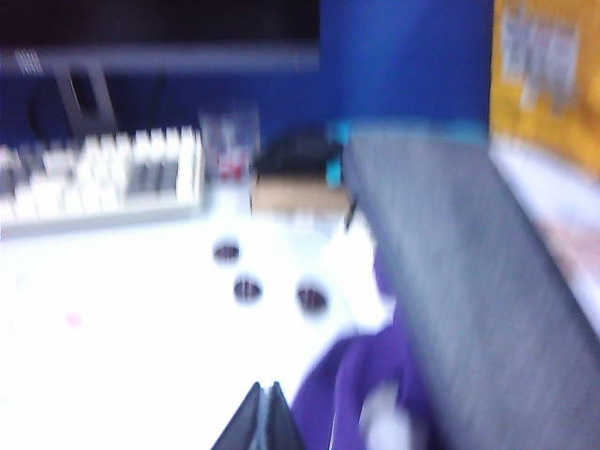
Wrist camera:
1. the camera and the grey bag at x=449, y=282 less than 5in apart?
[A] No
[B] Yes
A
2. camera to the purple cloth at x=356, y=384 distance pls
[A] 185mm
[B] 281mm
B
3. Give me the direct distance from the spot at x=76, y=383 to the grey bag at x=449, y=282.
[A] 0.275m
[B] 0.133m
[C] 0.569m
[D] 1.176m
A
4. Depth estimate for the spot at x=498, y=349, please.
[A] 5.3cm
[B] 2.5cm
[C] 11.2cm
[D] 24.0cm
D
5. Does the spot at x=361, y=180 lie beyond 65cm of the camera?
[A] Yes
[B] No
B
